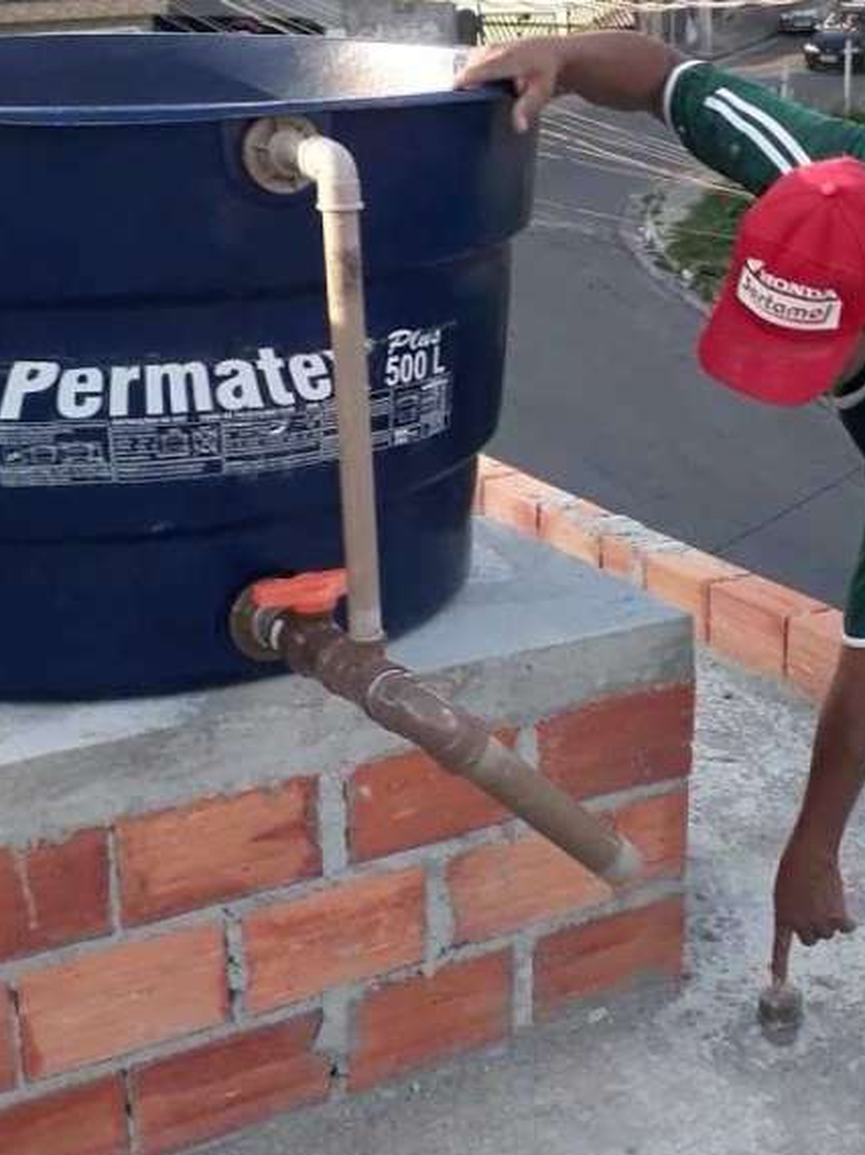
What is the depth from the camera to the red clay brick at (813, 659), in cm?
326.2
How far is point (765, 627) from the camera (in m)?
3.40
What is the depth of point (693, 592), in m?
3.54
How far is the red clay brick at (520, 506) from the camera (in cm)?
398.2
